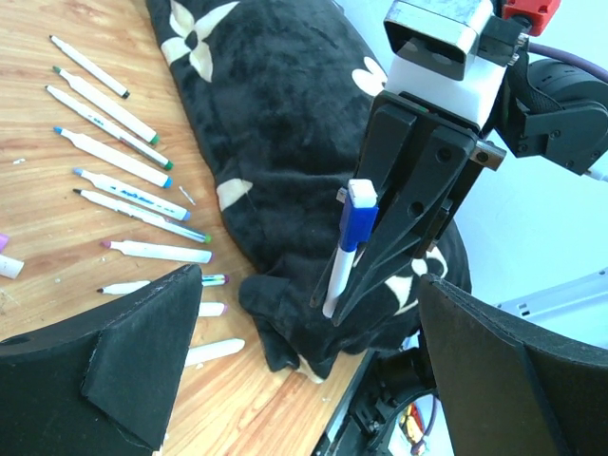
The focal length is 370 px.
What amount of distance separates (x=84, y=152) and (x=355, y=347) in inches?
13.01

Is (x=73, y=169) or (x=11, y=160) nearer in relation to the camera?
(x=11, y=160)

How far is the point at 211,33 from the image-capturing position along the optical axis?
47.3 centimetres

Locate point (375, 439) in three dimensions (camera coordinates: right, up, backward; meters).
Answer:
(0.077, -0.243, -0.430)

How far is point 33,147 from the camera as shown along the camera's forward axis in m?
0.301

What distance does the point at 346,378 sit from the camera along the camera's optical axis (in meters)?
0.468

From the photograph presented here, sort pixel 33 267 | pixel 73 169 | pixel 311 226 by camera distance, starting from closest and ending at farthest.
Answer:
pixel 33 267 → pixel 73 169 → pixel 311 226

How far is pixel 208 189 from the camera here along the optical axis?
44.7cm

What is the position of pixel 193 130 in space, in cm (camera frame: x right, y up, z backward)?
(-15.1, 13.0, -47.8)

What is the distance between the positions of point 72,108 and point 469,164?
1.163ft

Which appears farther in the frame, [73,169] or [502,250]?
[502,250]

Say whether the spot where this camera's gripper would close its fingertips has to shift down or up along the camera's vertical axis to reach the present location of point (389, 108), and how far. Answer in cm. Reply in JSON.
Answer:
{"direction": "up", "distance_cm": 8.5}

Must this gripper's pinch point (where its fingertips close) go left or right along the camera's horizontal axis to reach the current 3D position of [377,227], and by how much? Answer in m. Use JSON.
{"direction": "right", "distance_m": 0.039}

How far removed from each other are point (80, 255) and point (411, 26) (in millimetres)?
278

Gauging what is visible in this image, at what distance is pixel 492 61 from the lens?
17.7 centimetres

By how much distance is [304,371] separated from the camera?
0.390 meters

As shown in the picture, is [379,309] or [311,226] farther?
[311,226]

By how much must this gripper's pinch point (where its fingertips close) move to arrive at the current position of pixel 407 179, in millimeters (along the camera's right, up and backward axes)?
(56, 48, -62)

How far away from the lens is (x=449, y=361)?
11.3cm

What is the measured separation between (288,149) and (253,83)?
10.2 cm

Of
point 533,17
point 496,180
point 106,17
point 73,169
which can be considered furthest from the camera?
point 496,180

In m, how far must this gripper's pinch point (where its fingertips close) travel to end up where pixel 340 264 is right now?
0.046

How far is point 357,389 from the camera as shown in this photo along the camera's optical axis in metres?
0.472

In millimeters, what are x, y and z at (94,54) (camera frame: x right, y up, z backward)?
(-241, 198, -410)

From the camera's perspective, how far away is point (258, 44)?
0.446 metres

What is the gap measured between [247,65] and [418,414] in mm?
539

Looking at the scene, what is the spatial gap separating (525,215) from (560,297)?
30.1cm
